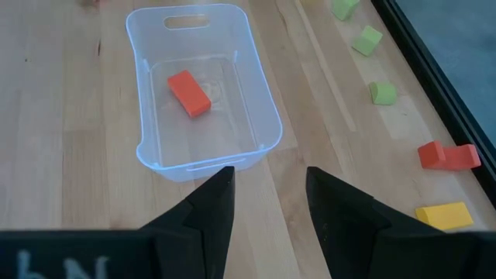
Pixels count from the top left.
how much the gripper must go left-right, up-down and front-back for touching the small yellow block near column 448, row 216? Round it.
Answer: right 24 centimetres / down 14 centimetres / forward 16 centimetres
How far is the red block near column 457, row 158 in front of your fingers, counting only the gripper's forward direction? Round it.
Answer: approx. 21 centimetres
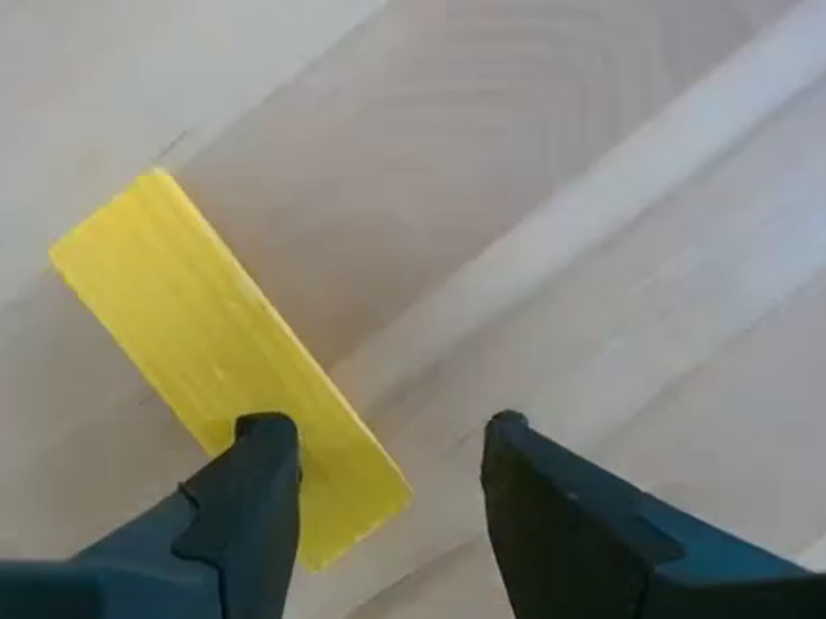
how much the gripper must go left-right, up-down and front-back for touching the yellow block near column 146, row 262? Round it.
Answer: left 4 centimetres / up 4 centimetres / back 1 centimetre
